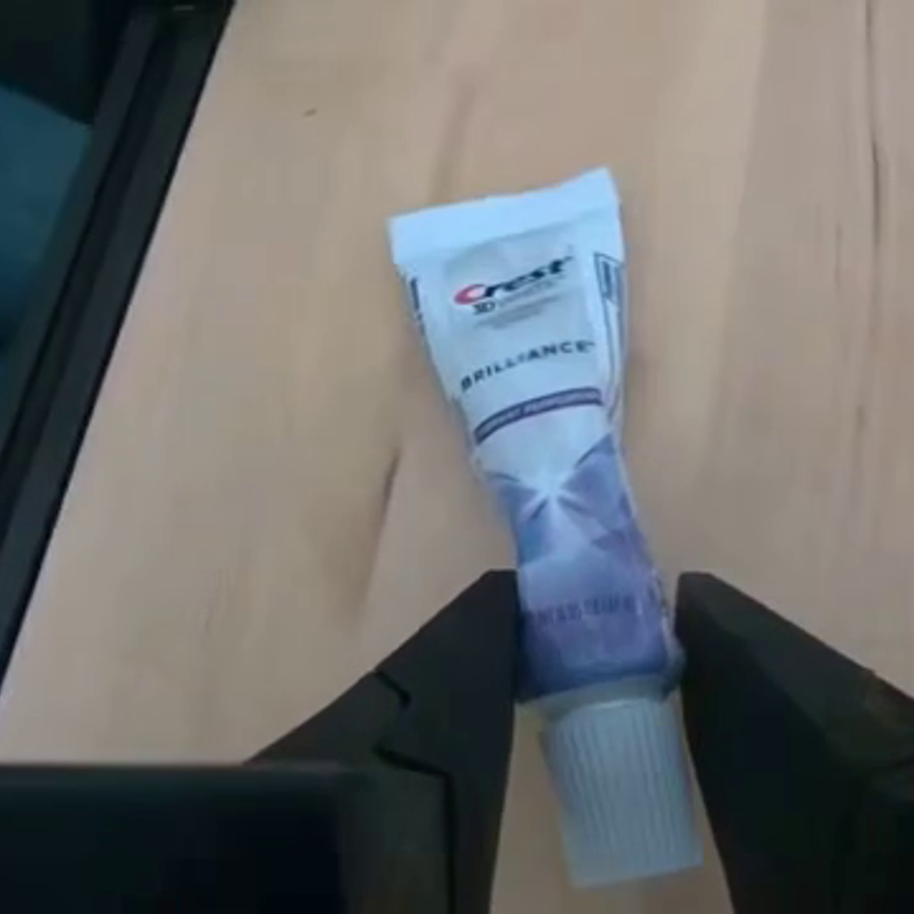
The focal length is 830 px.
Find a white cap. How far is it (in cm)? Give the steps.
Position in the image: (613, 778)
Opposite edges: (557, 796), (687, 769)
Apparent size = √((687 - 557)² + (796 - 769)²) = 133 px
Real size ≈ 1.5 cm
Distance from the camera = focal length · real size / apparent size = 830 · 1.5 / 133 = 9.4 cm
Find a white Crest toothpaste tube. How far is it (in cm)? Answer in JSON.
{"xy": [539, 435], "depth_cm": 10.7}
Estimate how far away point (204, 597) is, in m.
0.129
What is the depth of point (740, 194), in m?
0.134
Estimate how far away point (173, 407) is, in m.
0.140
